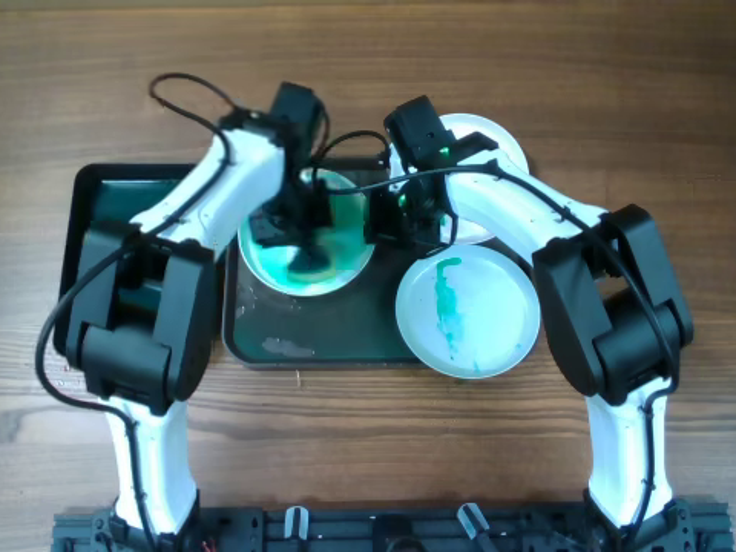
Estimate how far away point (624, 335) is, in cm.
52.5
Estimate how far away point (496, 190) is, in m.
0.621
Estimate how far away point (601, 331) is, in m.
0.519
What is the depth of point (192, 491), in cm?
68.9
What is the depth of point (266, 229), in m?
0.837
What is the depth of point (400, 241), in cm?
86.2
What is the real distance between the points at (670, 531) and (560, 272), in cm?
35.4
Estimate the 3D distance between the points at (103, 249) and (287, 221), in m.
0.325
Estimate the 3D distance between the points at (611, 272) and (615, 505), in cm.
24.0
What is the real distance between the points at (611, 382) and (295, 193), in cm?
39.1
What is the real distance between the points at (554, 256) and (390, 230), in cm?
35.1
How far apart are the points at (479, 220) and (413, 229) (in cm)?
18.1
